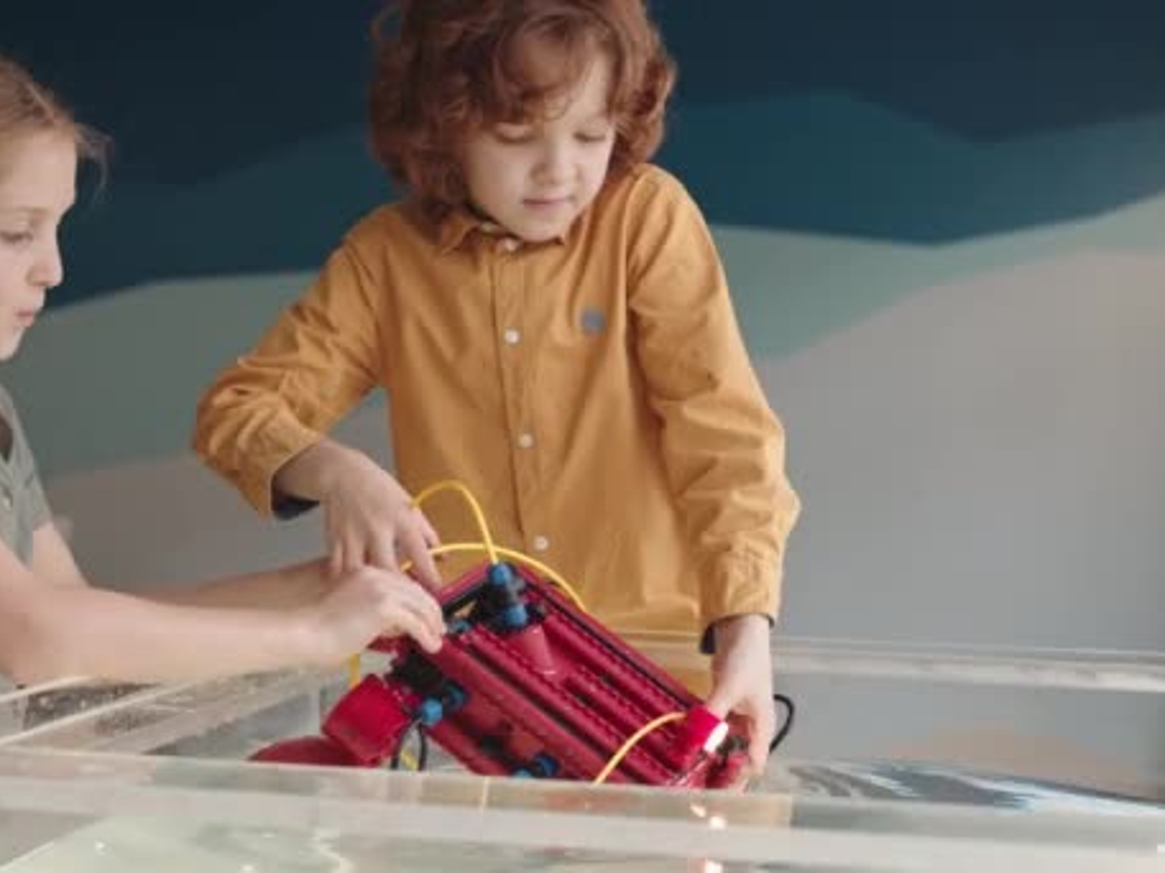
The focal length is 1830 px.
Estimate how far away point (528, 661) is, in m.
1.228
